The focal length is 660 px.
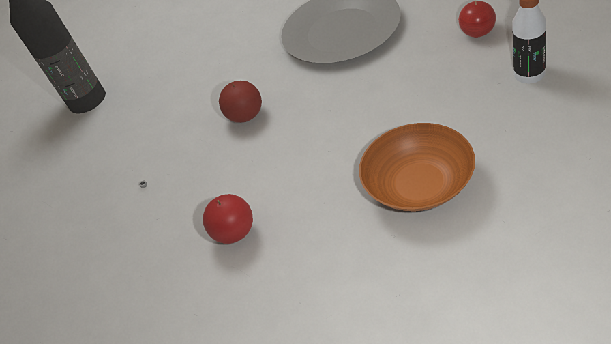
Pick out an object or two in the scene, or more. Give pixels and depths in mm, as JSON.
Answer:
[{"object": "bowl", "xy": [416, 166], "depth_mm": 1105}, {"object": "plate", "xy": [339, 29], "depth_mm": 1419}, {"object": "bottle", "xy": [529, 42], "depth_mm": 1110}]

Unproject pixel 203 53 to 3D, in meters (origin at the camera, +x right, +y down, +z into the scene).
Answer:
(-0.229, -0.266, 1.493)

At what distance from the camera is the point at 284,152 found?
1.214 m

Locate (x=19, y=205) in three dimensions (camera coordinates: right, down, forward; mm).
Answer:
(-561, 66, 1301)

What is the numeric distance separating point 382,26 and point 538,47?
1.187 feet

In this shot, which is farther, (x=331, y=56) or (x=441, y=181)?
(x=331, y=56)

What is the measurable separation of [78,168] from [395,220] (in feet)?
2.198

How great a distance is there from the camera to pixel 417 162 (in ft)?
3.647

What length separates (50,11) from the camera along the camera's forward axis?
4.303 feet

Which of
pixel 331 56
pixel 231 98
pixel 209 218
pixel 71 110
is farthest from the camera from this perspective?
pixel 71 110

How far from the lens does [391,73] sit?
4.219 feet

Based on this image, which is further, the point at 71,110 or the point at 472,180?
the point at 71,110

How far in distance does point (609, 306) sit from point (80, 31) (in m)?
1.386

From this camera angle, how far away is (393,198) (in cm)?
106.7

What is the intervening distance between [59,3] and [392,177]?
119.7 cm

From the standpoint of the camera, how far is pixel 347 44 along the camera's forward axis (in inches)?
54.20

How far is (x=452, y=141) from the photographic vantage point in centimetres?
108.5

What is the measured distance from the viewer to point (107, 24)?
168.7 centimetres
